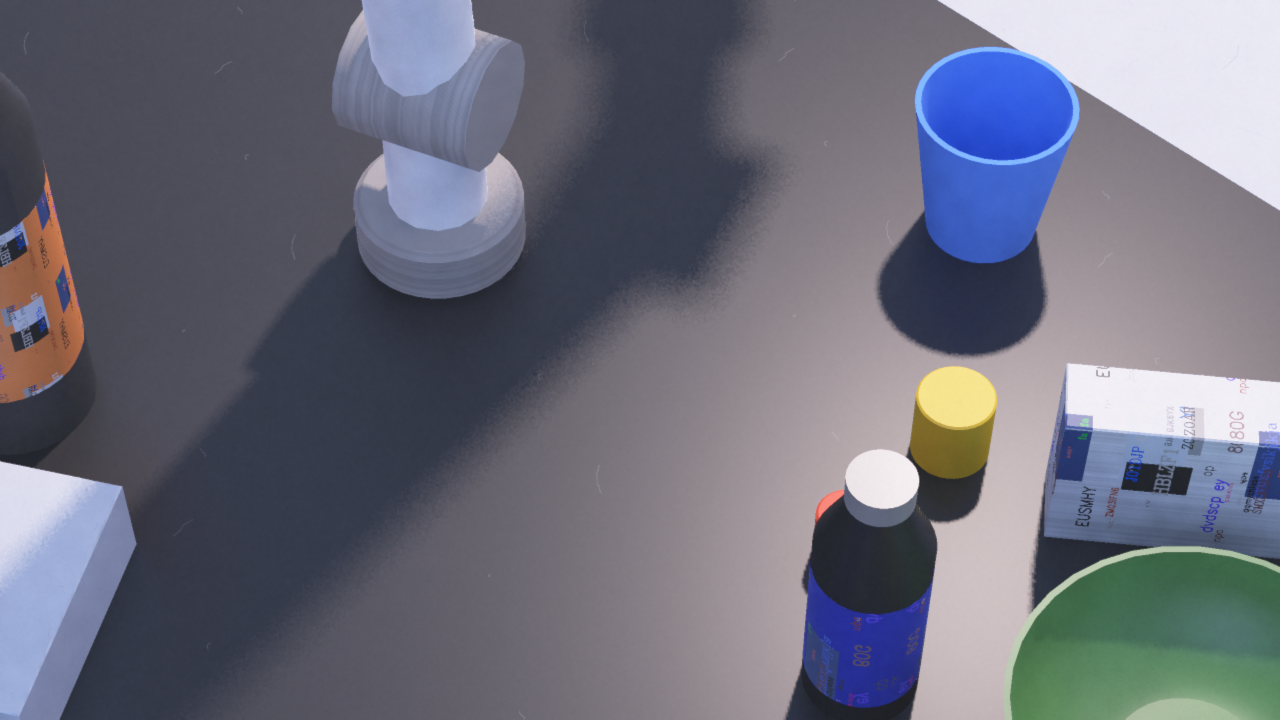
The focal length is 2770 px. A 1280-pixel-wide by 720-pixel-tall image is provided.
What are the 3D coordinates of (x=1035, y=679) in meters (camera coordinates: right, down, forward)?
(0.174, 0.140, 1.217)

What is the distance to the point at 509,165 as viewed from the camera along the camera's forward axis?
1.402m

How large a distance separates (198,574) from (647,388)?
0.236 metres

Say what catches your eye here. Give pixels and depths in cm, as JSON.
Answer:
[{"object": "cup", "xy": [992, 125], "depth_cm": 141.0}, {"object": "bottle", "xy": [869, 593], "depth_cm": 115.3}]

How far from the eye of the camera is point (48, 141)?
1.458 m

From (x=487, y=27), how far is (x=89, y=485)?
38.5 centimetres

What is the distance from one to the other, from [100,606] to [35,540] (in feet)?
0.149

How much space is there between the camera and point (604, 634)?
1.264 metres

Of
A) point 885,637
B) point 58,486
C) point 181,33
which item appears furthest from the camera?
point 181,33

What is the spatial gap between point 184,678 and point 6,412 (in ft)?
0.525

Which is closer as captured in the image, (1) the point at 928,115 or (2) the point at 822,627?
(2) the point at 822,627

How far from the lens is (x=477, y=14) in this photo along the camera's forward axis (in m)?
1.518

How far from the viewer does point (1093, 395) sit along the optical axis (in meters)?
1.243

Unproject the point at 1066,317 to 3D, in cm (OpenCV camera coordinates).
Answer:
(21.3, -2.1, 138.2)

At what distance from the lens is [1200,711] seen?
1234mm

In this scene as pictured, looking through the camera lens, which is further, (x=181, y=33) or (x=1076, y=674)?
(x=181, y=33)

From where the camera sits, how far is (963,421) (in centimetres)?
129.0

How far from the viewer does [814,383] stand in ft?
4.448
